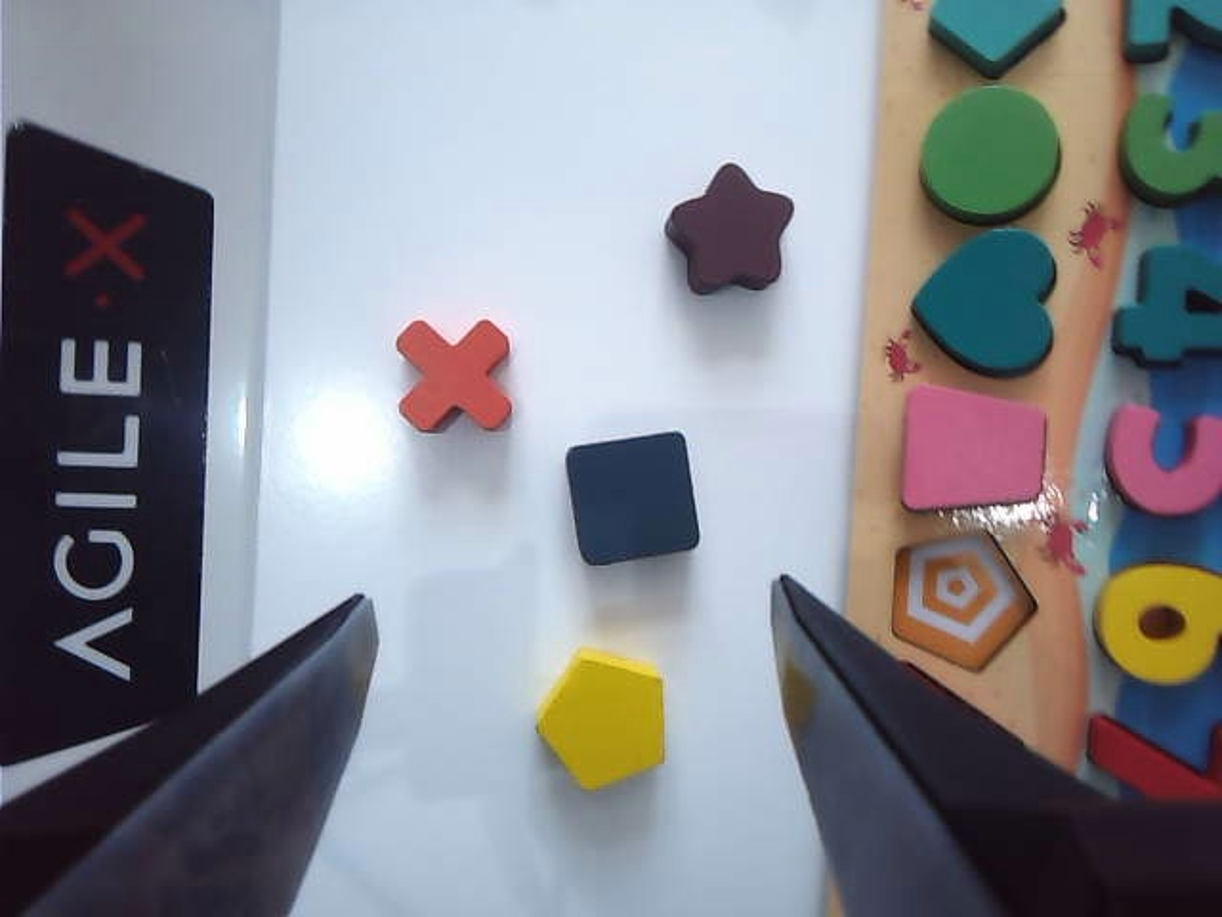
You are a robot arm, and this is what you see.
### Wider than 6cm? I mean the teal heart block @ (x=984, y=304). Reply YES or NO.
NO

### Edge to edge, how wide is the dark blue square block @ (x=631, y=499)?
approx. 3.0cm

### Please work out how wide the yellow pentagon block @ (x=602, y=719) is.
approx. 3.1cm

